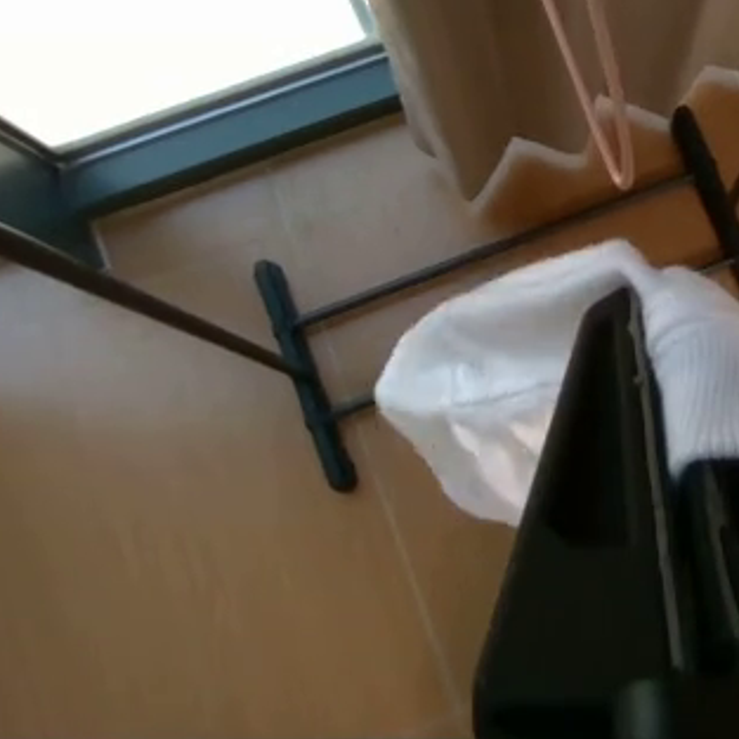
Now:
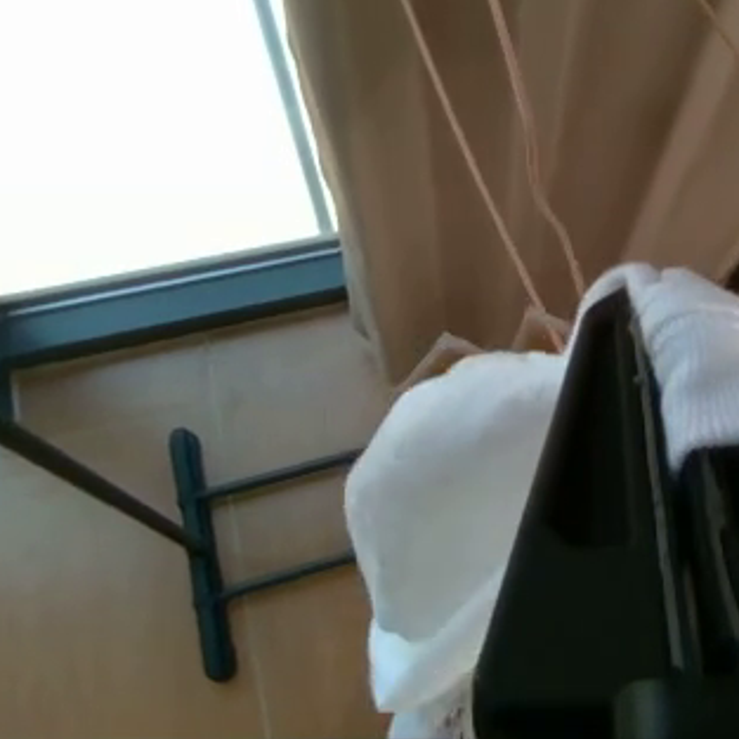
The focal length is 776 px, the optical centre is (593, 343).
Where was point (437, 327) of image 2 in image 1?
[506, 131]
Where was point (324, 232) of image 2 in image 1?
[368, 34]
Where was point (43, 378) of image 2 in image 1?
[121, 225]
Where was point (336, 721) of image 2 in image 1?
[458, 522]
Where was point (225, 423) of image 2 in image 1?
[304, 251]
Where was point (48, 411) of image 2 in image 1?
[133, 257]
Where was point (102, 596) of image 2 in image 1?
[224, 426]
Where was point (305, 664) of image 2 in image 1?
[421, 473]
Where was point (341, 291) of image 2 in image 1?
[396, 101]
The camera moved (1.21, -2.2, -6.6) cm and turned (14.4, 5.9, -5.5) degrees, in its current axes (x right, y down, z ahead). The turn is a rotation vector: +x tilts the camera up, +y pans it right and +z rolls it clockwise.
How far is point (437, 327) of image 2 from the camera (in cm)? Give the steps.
Same point in image 1: (506, 131)
Lens distortion: small
With the camera's turn undone = (506, 131) rotated by (-14.4, -5.9, 5.5) degrees = (440, 318)
Parallax in y = 318 - 327 = -9 px, too small to triangulate
Estimated depth ~ 125.4 cm
